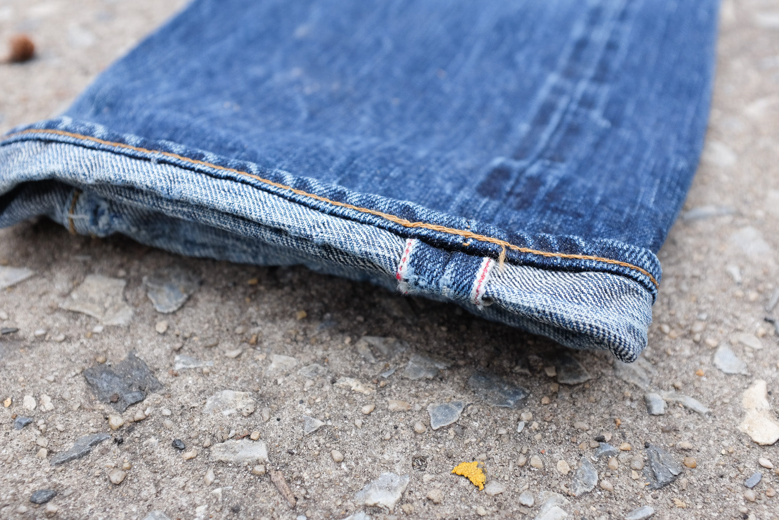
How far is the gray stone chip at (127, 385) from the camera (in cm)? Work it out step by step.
Edge pixels: (95, 394), (146, 365)
Physical size: about 1.5 cm
Size in the image = sqrt((146 - 95)^2 + (394 - 365)^2) = 59 px
Focal length: about 1580 px
Distance = focal length * physical size / size in the image = 1580 * 1.5 / 59 = 40.2 cm
